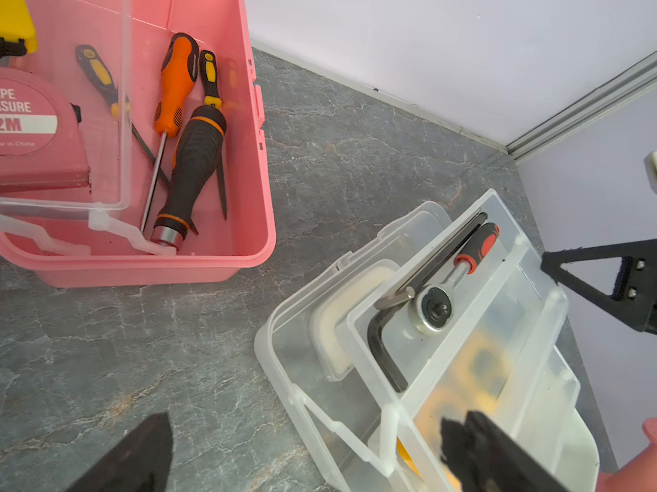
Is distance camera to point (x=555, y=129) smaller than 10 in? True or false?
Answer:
false
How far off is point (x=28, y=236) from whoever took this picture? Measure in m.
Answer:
The camera is 0.153 m from point (x=28, y=236).
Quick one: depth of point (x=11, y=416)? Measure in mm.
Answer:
Estimated at 180 mm.
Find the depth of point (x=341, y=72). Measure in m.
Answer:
Around 0.486 m.
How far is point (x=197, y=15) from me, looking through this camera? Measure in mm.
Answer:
Roughly 319 mm.
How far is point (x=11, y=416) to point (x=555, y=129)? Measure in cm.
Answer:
It comes to 87.1 cm.
